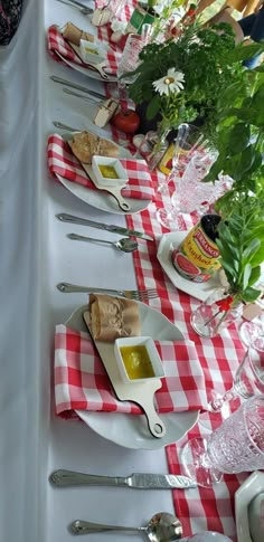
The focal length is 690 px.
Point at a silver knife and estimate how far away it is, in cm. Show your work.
Position in the image: (122, 481)
Endpoints: (49, 478), (196, 483)
Size in pixels = √((196 - 49)² + (483 - 478)²) = 147 px
Actual size ≈ 22.8 cm
Depth = focal length · actual size / size in pixels = 690 · 22.8 / 147 = 107.0 cm
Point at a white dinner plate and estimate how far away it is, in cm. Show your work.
Position in the image: (138, 422)
Endpoints: (139, 302), (141, 448)
Size in pixels = √((141 - 139)² + (448 - 302)²) = 146 px
Actual size ≈ 23.3 cm
Depth = focal length · actual size / size in pixels = 690 · 23.3 / 146 = 110.1 cm
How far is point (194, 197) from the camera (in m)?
1.508
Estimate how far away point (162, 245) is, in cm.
142.2
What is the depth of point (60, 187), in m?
1.436
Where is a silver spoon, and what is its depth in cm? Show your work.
Position in the image: (152, 530)
Endpoints: (71, 528), (181, 528)
Size in pixels = 181 - 71 = 110 px
Actual size ≈ 16.6 cm
Depth = focal length · actual size / size in pixels = 690 · 16.6 / 110 = 104.1 cm
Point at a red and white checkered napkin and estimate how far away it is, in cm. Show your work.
Position in the image: (96, 382)
Endpoints: (55, 372), (204, 383)
Size in pixels = √((204 - 55)² + (383 - 372)²) = 149 px
Actual size ≈ 24.3 cm
Depth = focal length · actual size / size in pixels = 690 · 24.3 / 149 = 112.5 cm
